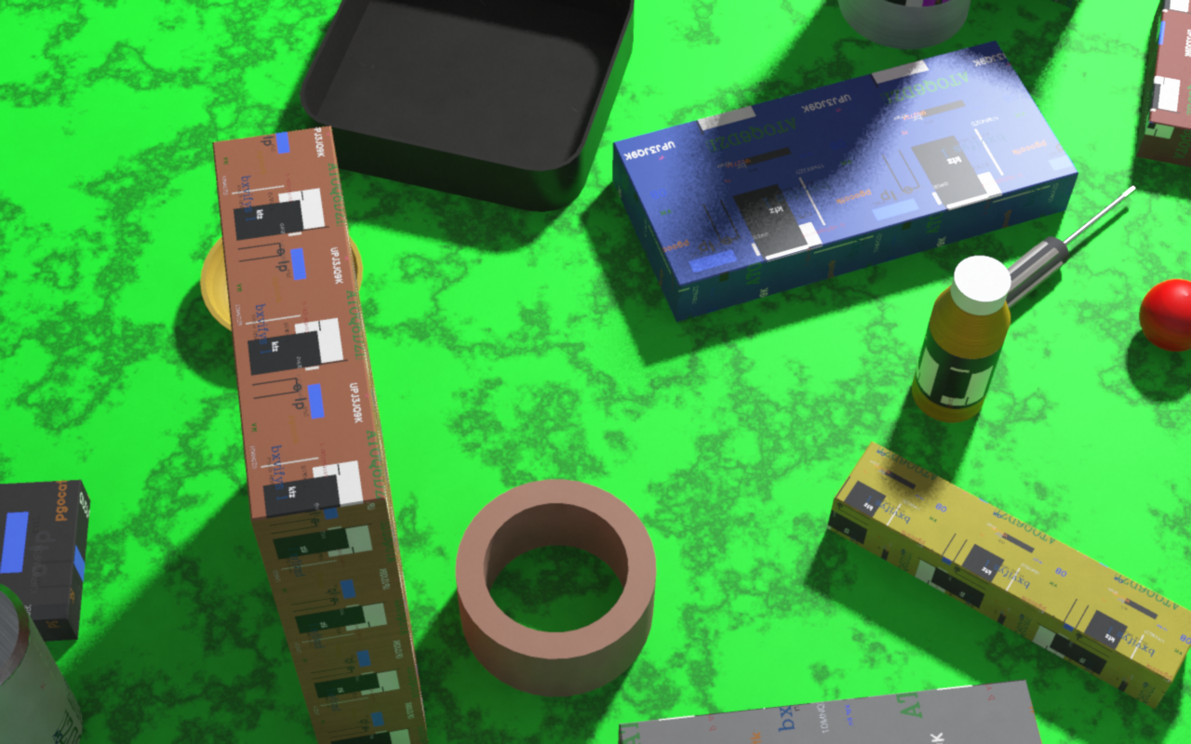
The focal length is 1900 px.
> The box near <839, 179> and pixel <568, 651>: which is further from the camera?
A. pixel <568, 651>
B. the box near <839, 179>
B
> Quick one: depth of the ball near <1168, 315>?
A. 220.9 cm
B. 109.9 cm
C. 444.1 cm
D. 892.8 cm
B
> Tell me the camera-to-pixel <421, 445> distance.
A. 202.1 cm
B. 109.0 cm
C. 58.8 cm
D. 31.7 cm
B
